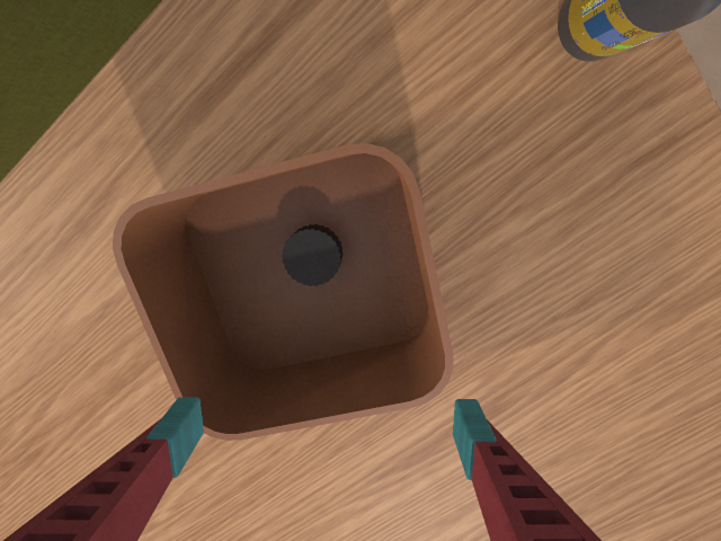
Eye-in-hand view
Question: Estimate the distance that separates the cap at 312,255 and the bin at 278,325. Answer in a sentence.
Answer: The distance separating the cap at 312,255 and the bin at 278,325 is roughly 7.4 cm.

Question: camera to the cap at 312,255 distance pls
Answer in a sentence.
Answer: Looking through the camera, the cap at 312,255 is about 28.0 cm away.

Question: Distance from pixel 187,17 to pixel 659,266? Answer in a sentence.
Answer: The real-world distance between pixel 659,266 and pixel 187,17 is approximately 37.7 cm.

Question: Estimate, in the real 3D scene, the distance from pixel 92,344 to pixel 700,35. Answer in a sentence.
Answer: A string stretched from pixel 92,344 to pixel 700,35 would measure 78.3 cm.

